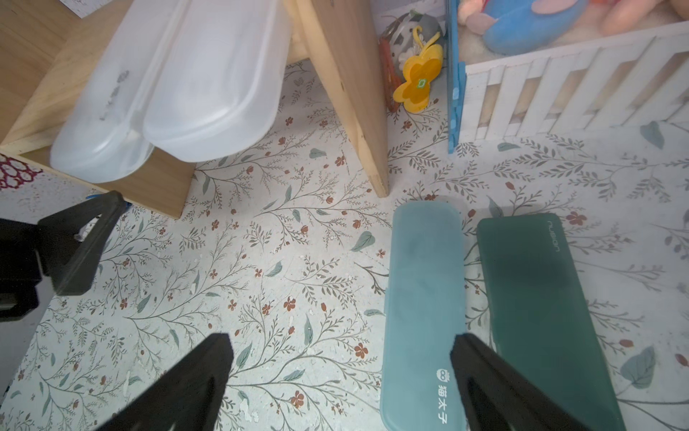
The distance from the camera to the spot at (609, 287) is 0.214 meters.
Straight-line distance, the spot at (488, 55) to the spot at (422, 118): 0.098 meters.
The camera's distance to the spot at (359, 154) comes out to 0.235 meters.
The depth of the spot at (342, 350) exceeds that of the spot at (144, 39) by 0.105 meters.
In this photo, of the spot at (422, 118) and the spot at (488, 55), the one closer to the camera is the spot at (488, 55).
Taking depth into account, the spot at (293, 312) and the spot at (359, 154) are 0.201 meters apart.
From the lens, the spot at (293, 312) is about 0.305 meters away.
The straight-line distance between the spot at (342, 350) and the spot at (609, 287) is 0.258 meters.
